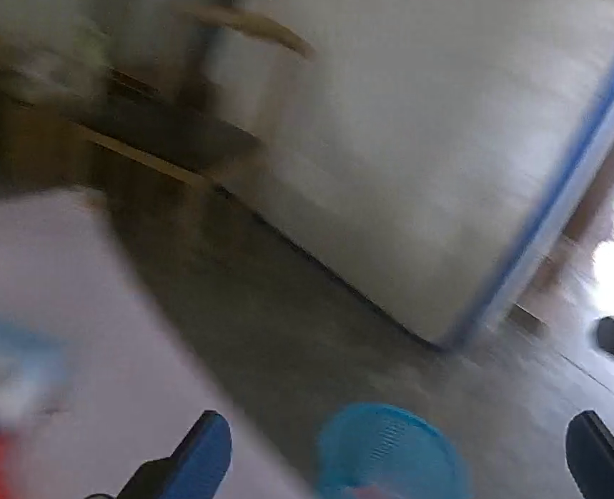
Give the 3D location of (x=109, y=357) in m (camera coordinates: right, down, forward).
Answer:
(-0.163, 0.081, 0.325)

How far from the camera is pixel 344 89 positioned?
1.344 metres

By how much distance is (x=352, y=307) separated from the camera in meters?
1.347

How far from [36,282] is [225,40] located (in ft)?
5.083

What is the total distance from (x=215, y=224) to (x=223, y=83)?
59.6 centimetres

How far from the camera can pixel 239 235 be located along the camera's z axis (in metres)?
1.501

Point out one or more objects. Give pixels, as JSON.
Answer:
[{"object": "round blue plastic mesh basket", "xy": [394, 474]}]

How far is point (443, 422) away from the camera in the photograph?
3.349ft

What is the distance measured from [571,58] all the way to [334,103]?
2.405 feet

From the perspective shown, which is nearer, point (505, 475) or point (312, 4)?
point (505, 475)

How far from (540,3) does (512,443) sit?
1.240 m

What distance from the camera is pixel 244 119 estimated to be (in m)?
1.612

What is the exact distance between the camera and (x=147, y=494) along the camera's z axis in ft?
0.252

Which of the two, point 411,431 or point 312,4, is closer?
point 411,431

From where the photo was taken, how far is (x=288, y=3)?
145.0cm

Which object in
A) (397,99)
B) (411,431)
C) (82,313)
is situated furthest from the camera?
(397,99)

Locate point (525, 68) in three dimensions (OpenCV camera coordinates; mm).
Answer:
(561, -513, 1021)

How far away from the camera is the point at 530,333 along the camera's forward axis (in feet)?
5.246
